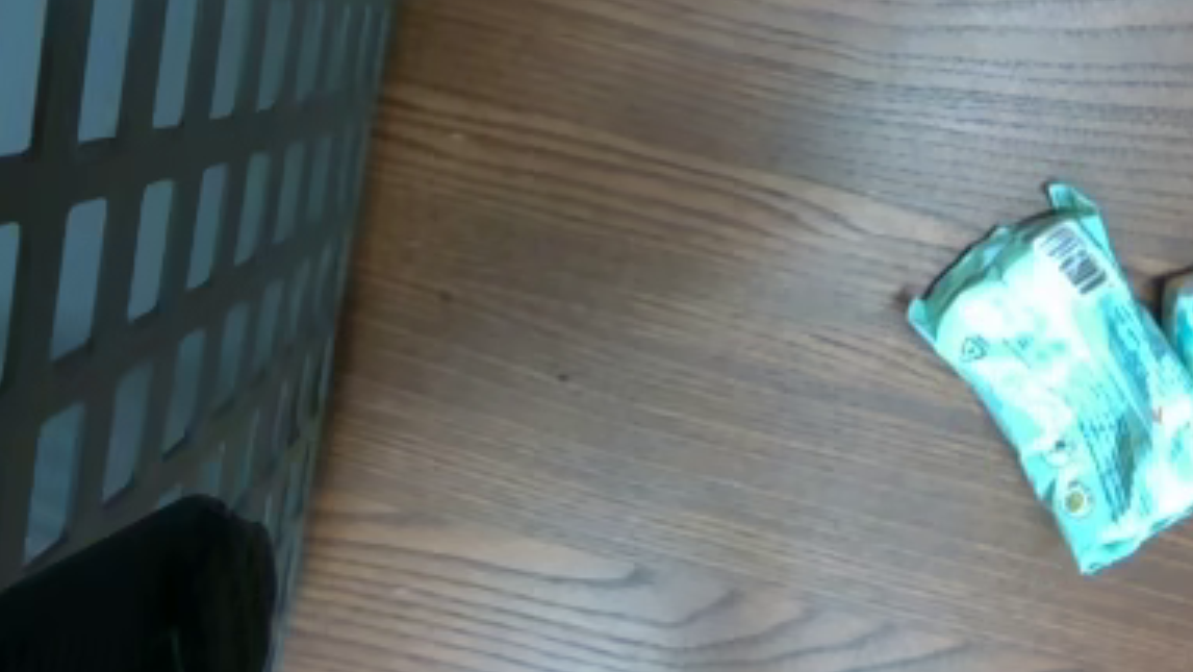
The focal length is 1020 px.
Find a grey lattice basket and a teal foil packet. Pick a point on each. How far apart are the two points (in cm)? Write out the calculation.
Grey lattice basket: at (120, 201), depth ≈ 17.0 cm
Teal foil packet: at (1029, 314), depth ≈ 35.7 cm
Difference across the image ≈ 21.0 cm
Depth difference = 35.7 − 17.0 = 18.7 cm
Total distance = √(difference across the image² + depth difference²) = √(21.0² + 18.7²) = 28.1 cm
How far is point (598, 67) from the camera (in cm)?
37.0
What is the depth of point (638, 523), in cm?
39.5
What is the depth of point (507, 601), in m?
0.400
